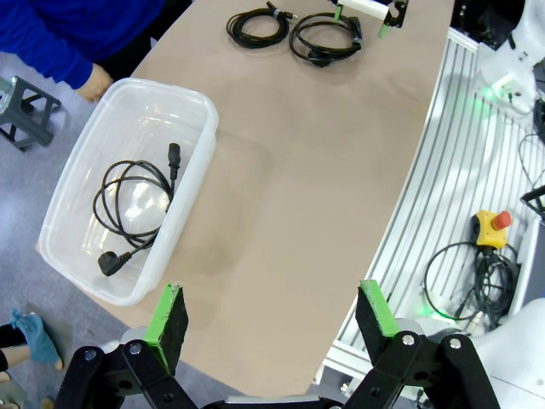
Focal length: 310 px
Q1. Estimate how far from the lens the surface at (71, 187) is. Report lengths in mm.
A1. The camera is 437 millimeters from the surface at (71, 187).

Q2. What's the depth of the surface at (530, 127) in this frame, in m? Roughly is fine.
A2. The camera is 0.68 meters from the surface at (530, 127).

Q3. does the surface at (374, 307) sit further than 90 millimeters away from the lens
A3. yep

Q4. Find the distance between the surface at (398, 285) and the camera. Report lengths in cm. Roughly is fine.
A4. Roughly 63 centimeters.

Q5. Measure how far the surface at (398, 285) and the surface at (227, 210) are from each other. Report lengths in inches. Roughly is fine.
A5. 16 inches or so.

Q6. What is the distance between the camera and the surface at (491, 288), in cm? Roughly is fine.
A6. It's about 61 centimeters away.

